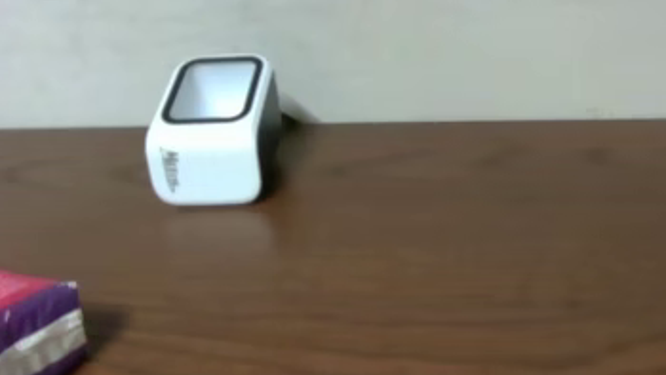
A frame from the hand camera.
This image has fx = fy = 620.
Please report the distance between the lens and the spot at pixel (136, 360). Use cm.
Looks like 36.1 cm.
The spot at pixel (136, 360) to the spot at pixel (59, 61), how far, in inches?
That's roughly 16.0 in.
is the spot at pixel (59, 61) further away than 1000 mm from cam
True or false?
False
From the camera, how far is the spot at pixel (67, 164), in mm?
The spot at pixel (67, 164) sits about 613 mm away.
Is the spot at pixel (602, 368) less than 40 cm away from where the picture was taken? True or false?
True
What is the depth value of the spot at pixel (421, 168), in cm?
52.0 cm from the camera.
